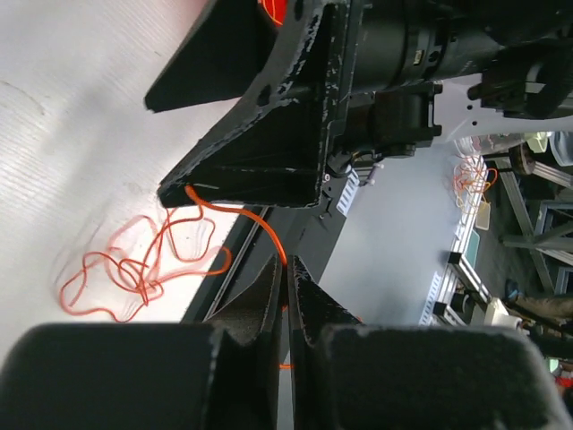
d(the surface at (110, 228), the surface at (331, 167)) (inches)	11.8
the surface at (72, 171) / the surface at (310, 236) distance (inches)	11.7
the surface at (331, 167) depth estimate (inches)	19.7
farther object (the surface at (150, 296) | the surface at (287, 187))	surface at (150, 296)
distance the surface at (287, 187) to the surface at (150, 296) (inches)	9.0
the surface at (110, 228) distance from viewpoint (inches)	12.4
